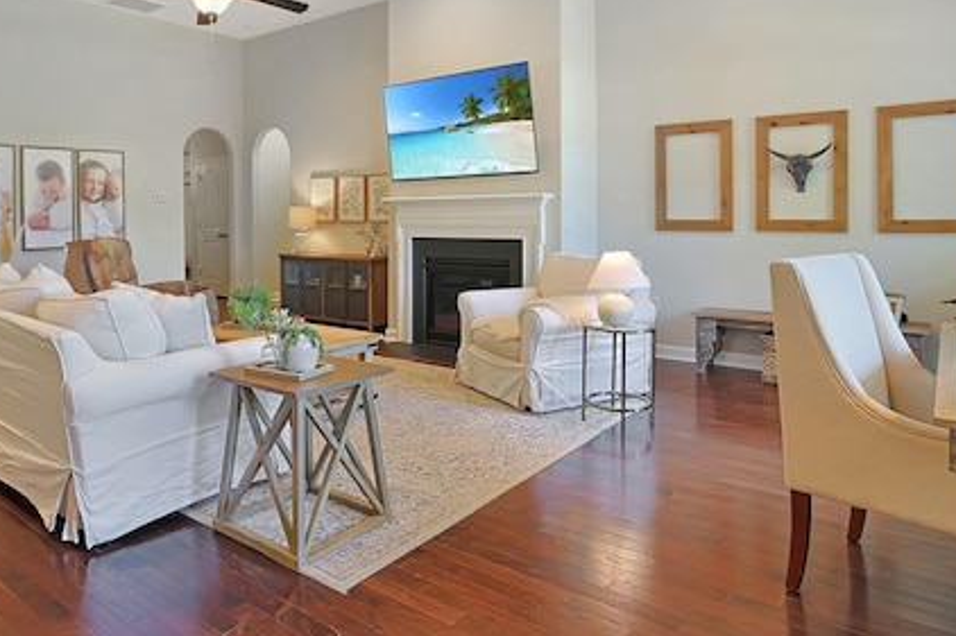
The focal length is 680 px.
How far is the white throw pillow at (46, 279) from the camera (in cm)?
352.1
